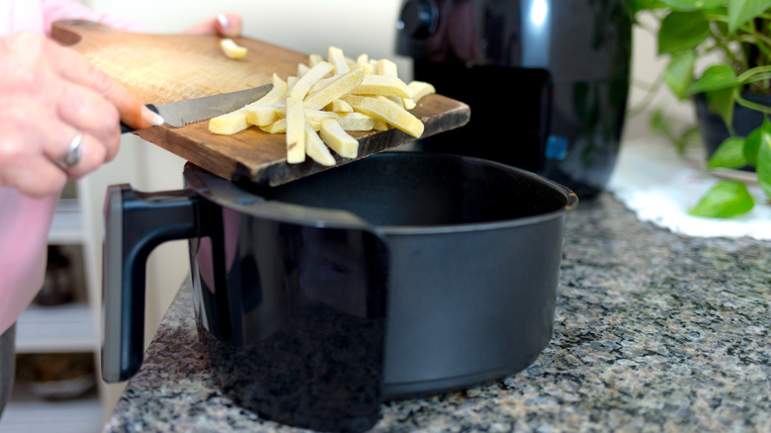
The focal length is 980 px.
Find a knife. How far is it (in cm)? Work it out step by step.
Location: (204, 106)
Opposite edges: (121, 126), (271, 88)
Apparent size = √((271 − 121)² + (126 − 88)²) = 155 px
Physical size ≈ 10.6 cm
Distance from the camera = focal length × physical size / apparent size = 980 × 10.6 / 155 = 67.0 cm
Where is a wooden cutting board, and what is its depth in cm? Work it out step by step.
Location: (224, 74)
Opposite edges: (55, 39), (462, 125)
Apparent size = √((462 − 55)² + (125 − 39)²) = 416 px
Physical size ≈ 31.6 cm
Distance from the camera = focal length × physical size / apparent size = 980 × 31.6 / 416 = 74.4 cm
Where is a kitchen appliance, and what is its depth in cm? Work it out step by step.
Location: (347, 279)
Opposite edges: (106, 295), (556, 271)
Apparent size = √((556 − 106)² + (295 − 271)²) = 451 px
Physical size ≈ 26.6 cm
Distance from the camera = focal length × physical size / apparent size = 980 × 26.6 / 451 = 57.8 cm
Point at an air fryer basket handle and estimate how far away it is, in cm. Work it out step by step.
Location: (129, 267)
Opposite edges: (108, 382), (151, 194)
Apparent size = √((151 − 108)² + (382 − 194)²) = 193 px
Physical size ≈ 11.3 cm
Distance from the camera = focal length × physical size / apparent size = 980 × 11.3 / 193 = 57.4 cm
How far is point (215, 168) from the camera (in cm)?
61.6
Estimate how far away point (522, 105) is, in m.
0.925
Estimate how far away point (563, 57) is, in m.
0.892
